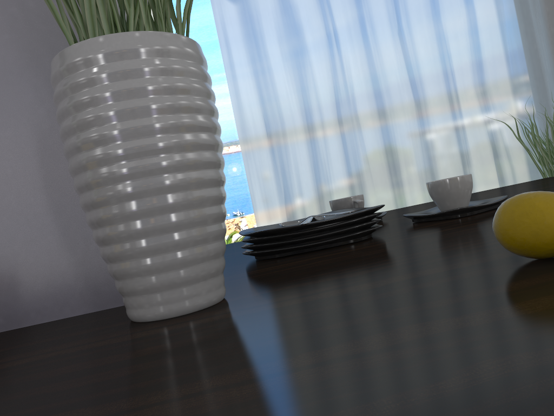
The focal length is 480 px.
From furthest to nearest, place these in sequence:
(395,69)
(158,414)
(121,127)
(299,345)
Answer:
(395,69) > (121,127) > (299,345) > (158,414)

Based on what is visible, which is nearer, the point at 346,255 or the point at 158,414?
the point at 158,414

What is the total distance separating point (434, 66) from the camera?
12.0 feet

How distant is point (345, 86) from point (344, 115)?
0.22 metres

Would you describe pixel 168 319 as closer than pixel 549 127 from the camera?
Yes

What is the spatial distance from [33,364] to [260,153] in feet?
10.6

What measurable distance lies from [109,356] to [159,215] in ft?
0.41

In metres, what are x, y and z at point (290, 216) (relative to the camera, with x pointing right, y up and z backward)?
(0.10, -0.07, -3.54)

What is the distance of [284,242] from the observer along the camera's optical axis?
71cm

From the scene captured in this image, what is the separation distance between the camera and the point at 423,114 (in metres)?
3.68

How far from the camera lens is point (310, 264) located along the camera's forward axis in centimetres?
59

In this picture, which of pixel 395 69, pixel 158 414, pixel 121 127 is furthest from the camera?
pixel 395 69

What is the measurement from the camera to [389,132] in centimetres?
365

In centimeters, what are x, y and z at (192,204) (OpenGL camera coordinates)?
(-7, 0, -42)

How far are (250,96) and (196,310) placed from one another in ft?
10.6

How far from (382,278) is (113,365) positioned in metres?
0.23

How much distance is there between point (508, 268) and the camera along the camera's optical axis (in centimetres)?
35

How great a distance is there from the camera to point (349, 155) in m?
3.59

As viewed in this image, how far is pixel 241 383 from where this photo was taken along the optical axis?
0.74 feet

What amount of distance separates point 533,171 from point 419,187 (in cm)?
91

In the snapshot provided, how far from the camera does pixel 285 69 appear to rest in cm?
354

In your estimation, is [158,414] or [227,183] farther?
[227,183]

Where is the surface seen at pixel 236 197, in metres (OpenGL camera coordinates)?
(-0.31, 0.08, -3.72)
